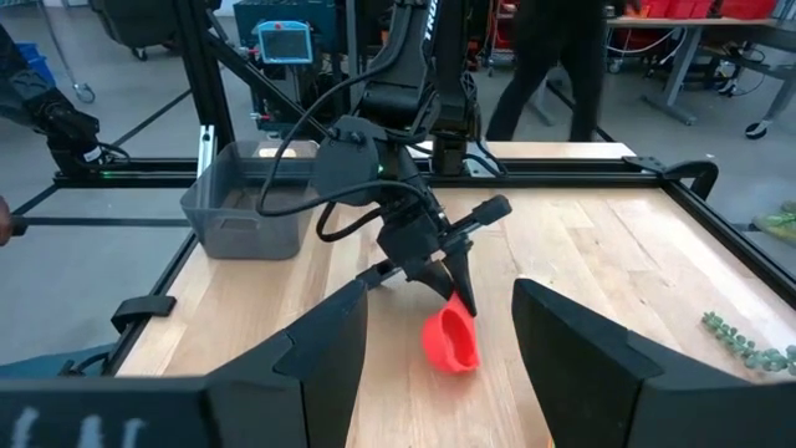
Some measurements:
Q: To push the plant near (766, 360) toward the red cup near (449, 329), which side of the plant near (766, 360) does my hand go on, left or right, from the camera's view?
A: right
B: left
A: A
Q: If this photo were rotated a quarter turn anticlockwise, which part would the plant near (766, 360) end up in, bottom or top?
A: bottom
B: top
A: B
